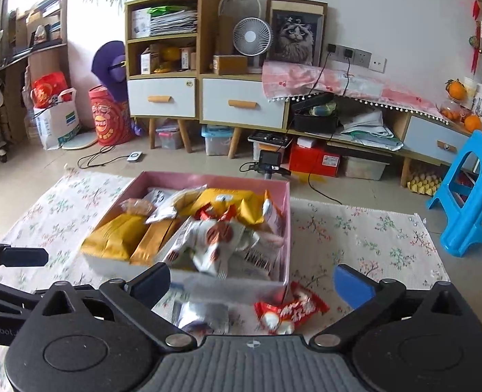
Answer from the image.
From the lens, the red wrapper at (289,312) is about 9 inches away.
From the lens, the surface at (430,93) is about 39 inches away.
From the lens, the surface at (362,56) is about 40 inches away.
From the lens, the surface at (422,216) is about 37 inches away.
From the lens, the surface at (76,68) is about 53 inches away.
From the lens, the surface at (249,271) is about 10 inches away.
